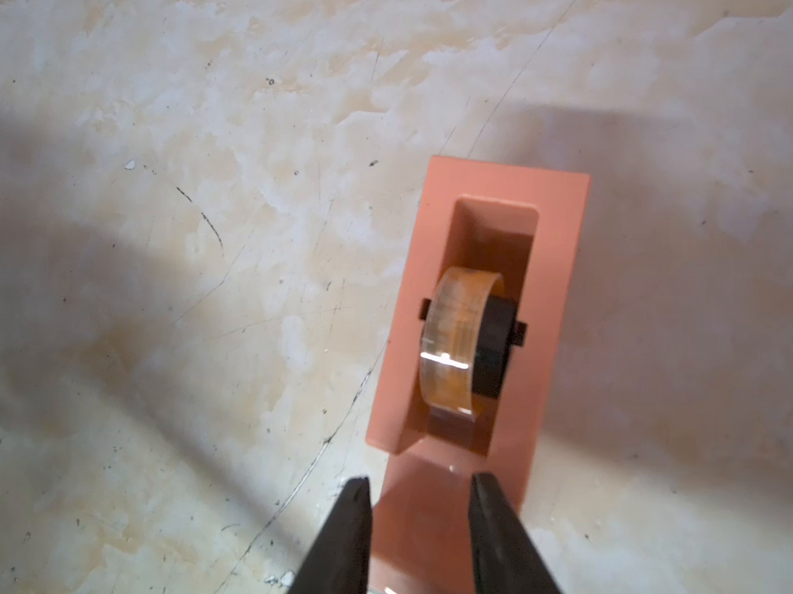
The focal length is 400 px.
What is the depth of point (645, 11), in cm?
15.9
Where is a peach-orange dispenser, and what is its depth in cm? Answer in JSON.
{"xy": [497, 230], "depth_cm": 11.7}
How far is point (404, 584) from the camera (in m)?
0.10
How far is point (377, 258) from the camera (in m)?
0.18
